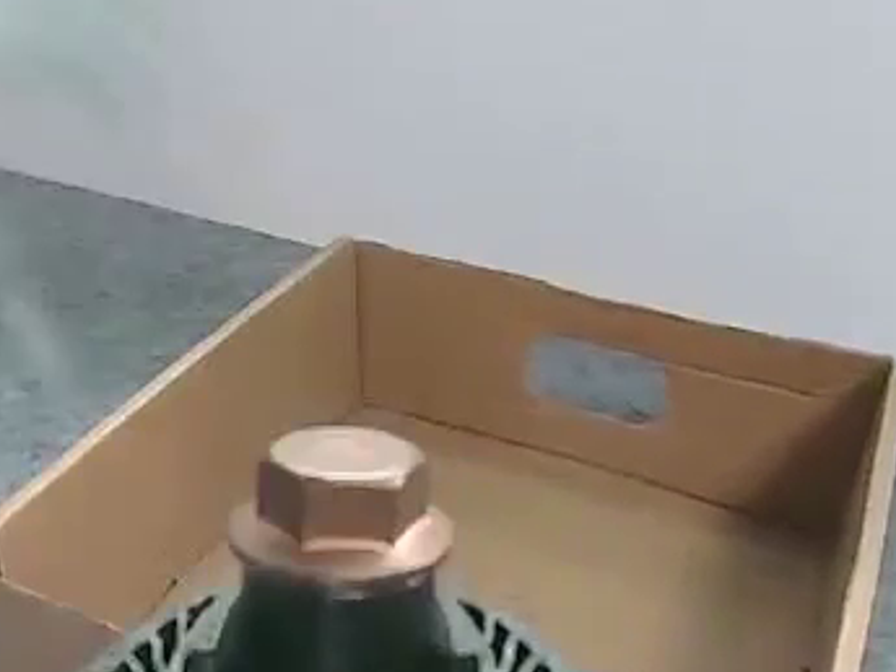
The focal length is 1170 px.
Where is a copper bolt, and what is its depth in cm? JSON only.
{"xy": [344, 515], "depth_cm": 10.3}
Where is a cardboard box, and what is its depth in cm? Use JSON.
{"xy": [684, 530], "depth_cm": 38.8}
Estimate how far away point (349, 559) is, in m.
0.10
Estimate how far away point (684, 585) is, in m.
0.36
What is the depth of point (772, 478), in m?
0.39
